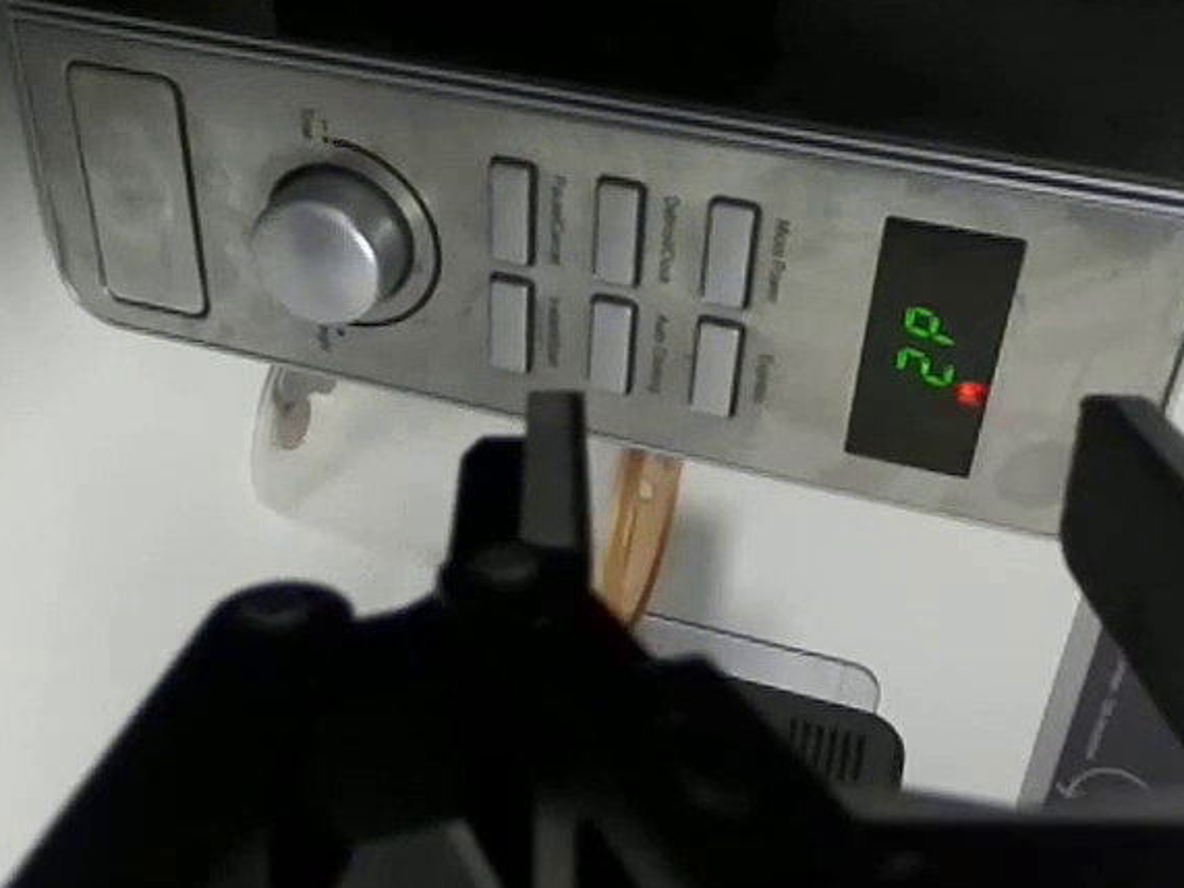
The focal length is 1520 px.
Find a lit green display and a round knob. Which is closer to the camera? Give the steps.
Lit green display: at (938, 341), depth ≈ 27.6 cm
Round knob: at (332, 250), depth ≈ 30.7 cm
Comparison: 27.6 < 30.7
Answer: lit green display
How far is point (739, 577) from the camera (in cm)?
98.1
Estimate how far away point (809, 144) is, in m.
0.267
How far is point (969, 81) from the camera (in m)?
0.252
